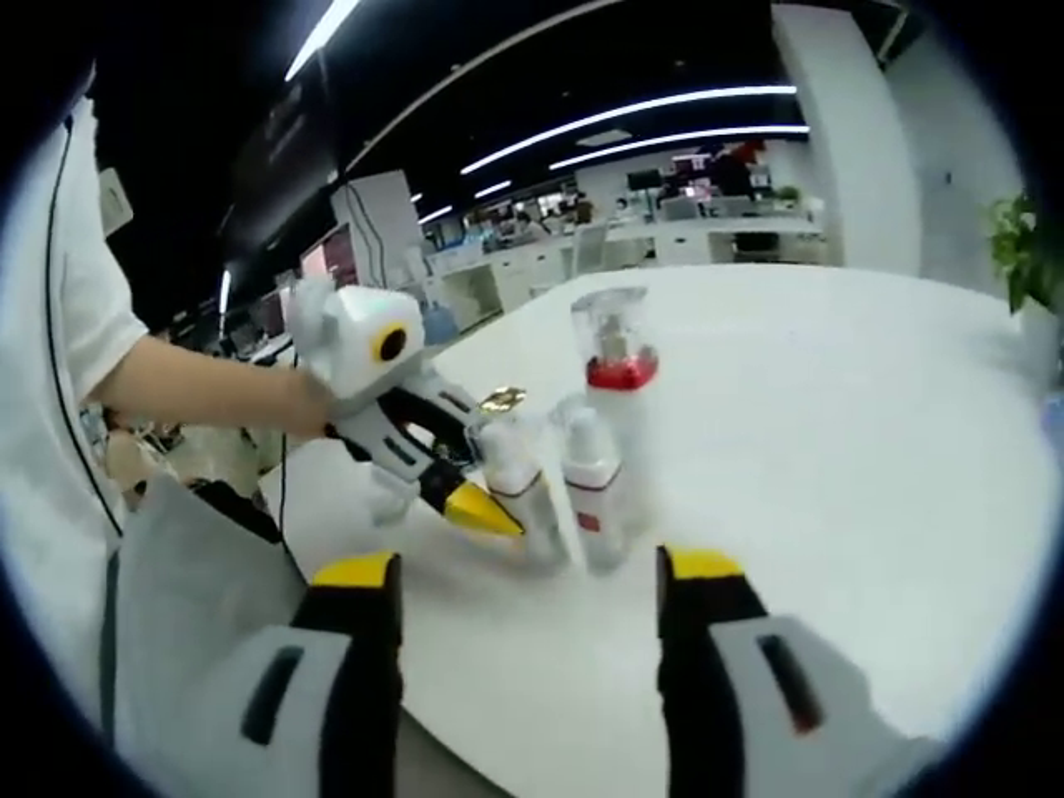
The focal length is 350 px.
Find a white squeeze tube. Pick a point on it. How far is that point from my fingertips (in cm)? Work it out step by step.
Where the fingertips would meet: pixel (557, 539), depth ≈ 12.8 cm
White squeeze tube: pixel (592, 461), depth ≈ 17.7 cm
Forward = object depth - fingertip depth = 17.7 - 12.8 = 4.9 cm
Right of the fingertips ≈ 2.2 cm
Down from the fingertips ≈ -2.2 cm
Straight-line distance = √(forward² + right² + down²) = √(4.9² + 2.2² + (-2.2)²) = 5.8 cm
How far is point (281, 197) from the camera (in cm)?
54.6
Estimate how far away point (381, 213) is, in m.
4.024
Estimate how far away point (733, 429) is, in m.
0.294
